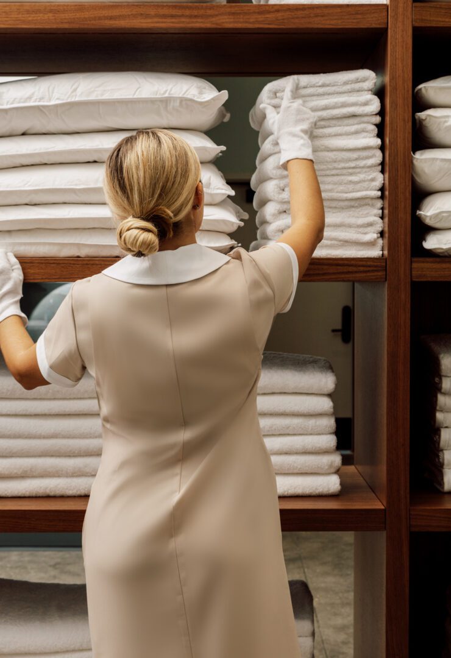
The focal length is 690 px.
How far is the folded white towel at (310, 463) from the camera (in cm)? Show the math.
Edge pixels: (272, 466), (341, 462)
Real size ≈ 14.3 cm
Apparent size = √((341 - 272)² + (466 - 462)²) = 69 px
Depth = focal length × real size / apparent size = 690 × 14.3 / 69 = 143.0 cm
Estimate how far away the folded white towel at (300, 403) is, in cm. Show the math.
Edge pixels: (256, 404), (333, 404)
Real size ≈ 15.9 cm
Apparent size = 333 - 256 = 77 px
Depth = focal length × real size / apparent size = 690 × 15.9 / 77 = 142.5 cm
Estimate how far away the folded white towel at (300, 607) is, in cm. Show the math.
Edge pixels: (298, 579), (307, 636)
Real size ≈ 13.0 cm
Apparent size = √((307 - 298)² + (636 - 579)²) = 58 px
Depth = focal length × real size / apparent size = 690 × 13.0 / 58 = 154.7 cm
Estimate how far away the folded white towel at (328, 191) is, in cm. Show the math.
Edge pixels: (254, 196), (383, 182)
Real size ≈ 25.2 cm
Apparent size = √((383 - 254)² + (196 - 182)²) = 130 px
Depth = focal length × real size / apparent size = 690 × 25.2 / 130 = 133.8 cm
